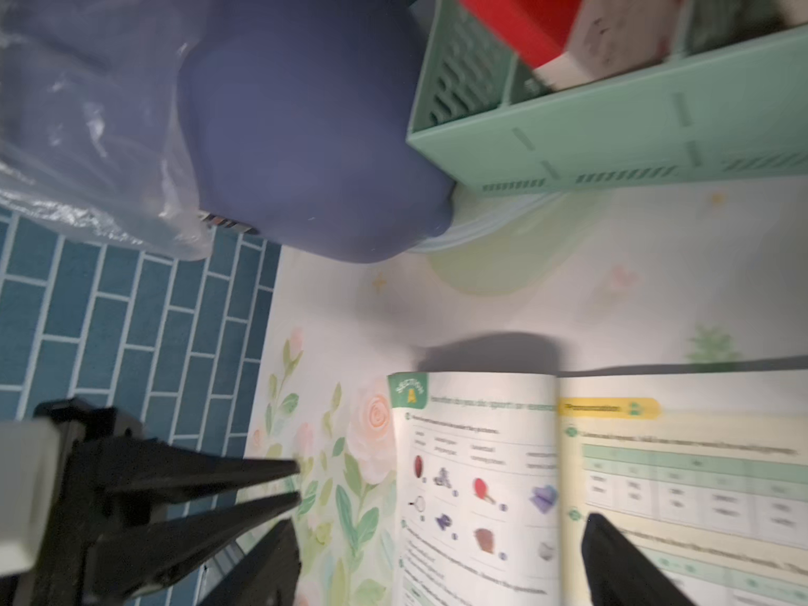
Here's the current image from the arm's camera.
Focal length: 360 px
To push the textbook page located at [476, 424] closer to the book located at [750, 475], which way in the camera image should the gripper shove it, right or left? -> right
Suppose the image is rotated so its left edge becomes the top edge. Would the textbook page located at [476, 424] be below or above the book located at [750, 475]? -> above
